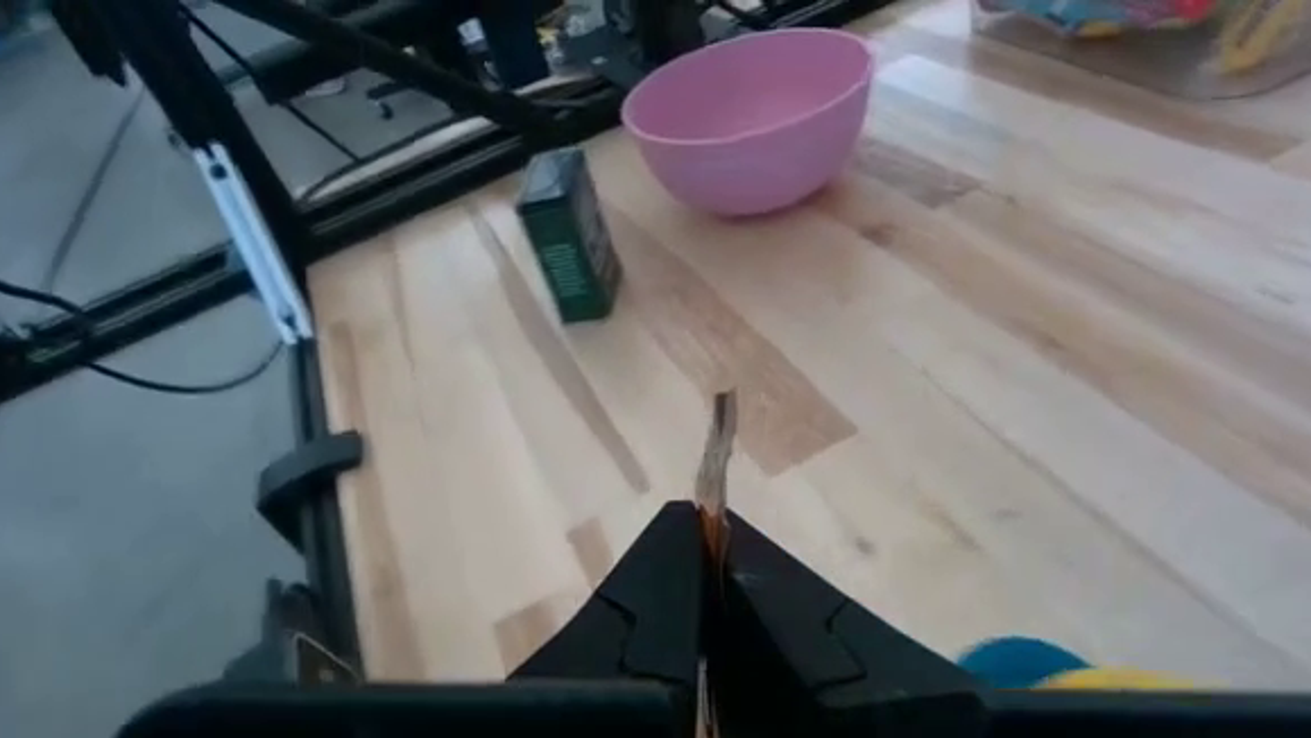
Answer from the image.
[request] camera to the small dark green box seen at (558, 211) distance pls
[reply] Roughly 15.0in.
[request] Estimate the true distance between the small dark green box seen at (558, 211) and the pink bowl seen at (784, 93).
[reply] About 8.2in.
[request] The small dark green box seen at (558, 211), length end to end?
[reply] 3.7in or so.
